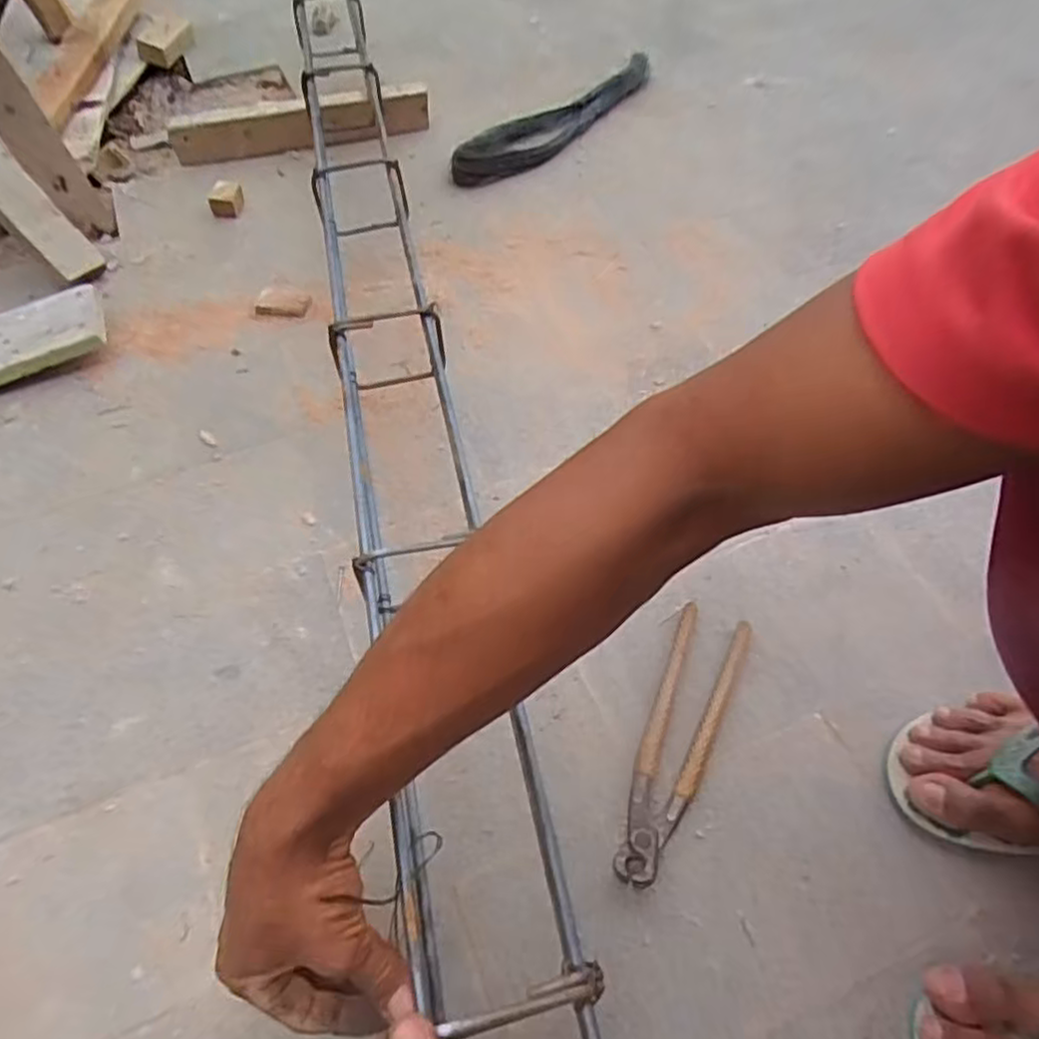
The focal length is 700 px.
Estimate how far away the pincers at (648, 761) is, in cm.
53.0
